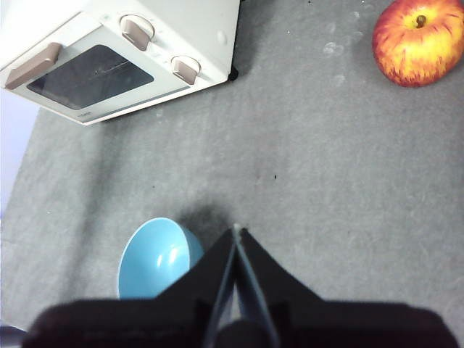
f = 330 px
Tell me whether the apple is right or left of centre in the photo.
right
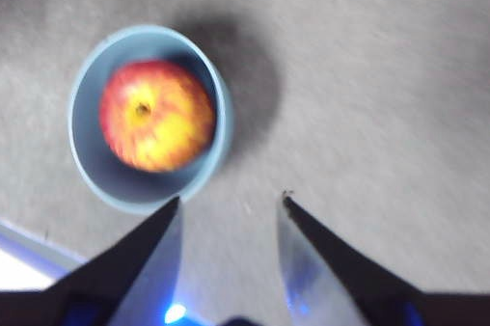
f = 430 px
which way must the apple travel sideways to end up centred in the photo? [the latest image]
right
